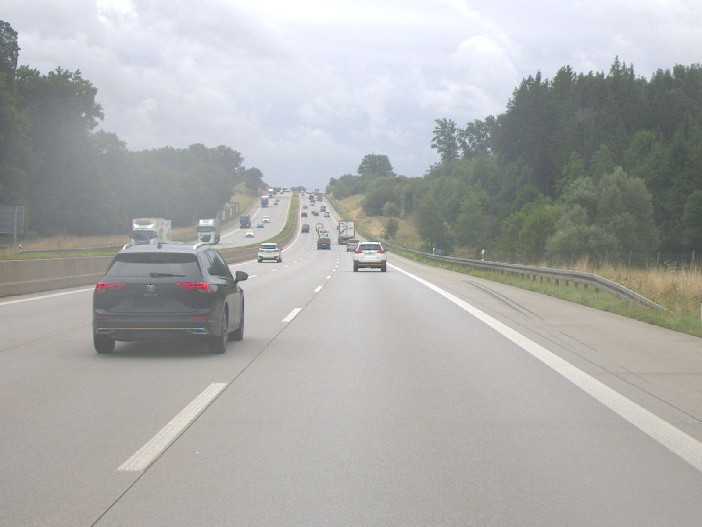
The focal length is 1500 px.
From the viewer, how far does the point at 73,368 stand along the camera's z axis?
57.0 feet

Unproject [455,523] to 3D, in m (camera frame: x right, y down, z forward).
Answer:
(0.57, 1.41, 8.21)

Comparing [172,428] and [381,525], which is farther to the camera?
[172,428]

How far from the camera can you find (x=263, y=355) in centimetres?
1972

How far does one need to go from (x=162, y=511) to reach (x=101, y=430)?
3.72 meters

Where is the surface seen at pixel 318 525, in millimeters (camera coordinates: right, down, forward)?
(-172, 1394, 8066)

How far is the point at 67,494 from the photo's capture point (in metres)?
9.03

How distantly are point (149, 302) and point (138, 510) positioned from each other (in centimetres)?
874

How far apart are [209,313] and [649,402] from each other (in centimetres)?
540

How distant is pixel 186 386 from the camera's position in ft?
51.4

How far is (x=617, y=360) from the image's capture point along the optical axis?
19223 mm

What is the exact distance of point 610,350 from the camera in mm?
21038

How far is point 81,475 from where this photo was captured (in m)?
9.76

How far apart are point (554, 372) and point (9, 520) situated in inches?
404

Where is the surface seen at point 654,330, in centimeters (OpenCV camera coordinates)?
(525, 114, 2595)

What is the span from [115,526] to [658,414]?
22.2 feet

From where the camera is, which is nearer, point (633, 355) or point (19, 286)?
point (633, 355)

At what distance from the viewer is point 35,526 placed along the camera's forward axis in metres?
8.04

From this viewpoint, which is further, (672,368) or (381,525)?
(672,368)

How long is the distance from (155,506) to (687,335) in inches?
680

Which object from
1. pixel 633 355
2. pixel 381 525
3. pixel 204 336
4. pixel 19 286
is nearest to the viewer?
pixel 381 525

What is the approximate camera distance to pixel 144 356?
763 inches

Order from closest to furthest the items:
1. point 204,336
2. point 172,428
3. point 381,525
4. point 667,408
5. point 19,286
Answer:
1. point 381,525
2. point 172,428
3. point 667,408
4. point 204,336
5. point 19,286
